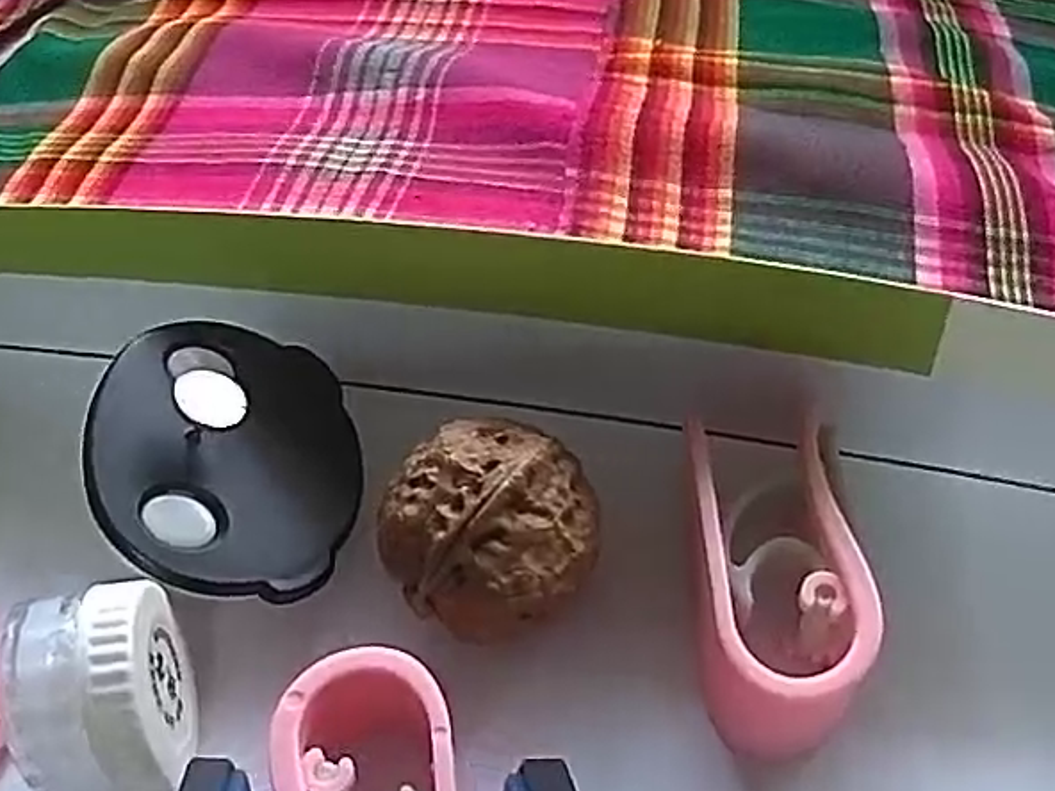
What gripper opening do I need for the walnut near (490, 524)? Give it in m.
0.028 metres

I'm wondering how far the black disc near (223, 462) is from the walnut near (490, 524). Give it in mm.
42 millimetres

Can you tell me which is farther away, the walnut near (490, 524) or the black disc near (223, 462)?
The black disc

